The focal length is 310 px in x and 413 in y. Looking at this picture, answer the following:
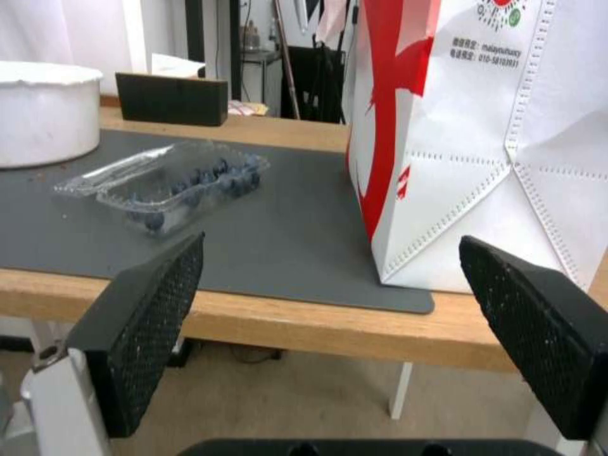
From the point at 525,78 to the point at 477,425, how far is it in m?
1.172

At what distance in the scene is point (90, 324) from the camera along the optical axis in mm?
75

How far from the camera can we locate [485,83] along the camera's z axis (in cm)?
23.0

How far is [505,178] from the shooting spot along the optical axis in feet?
0.833

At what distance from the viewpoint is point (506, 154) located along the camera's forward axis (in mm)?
248

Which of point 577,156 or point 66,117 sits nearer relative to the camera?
point 577,156

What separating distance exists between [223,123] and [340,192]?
16.43 inches

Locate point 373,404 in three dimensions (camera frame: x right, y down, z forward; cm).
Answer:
(25.2, 48.5, 111.8)

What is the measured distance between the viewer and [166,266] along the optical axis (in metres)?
0.094

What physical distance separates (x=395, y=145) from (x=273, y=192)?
21.0 centimetres

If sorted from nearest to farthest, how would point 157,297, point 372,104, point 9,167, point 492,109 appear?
point 157,297
point 492,109
point 372,104
point 9,167

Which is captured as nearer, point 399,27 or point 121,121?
point 399,27

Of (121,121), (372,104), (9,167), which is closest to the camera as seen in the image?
(372,104)

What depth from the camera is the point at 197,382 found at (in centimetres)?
111.5

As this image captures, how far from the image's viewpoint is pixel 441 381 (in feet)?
4.057

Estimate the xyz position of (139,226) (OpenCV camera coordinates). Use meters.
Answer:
(-0.180, -0.001, 0.332)

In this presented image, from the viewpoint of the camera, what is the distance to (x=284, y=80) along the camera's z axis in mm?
2690

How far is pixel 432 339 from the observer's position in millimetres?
236

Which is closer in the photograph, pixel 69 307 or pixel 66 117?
pixel 69 307

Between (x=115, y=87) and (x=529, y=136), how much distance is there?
0.961 metres

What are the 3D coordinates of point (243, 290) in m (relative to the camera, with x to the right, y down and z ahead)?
(-0.053, 0.040, 0.263)

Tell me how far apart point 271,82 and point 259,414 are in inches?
63.89

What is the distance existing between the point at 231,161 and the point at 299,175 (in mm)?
107
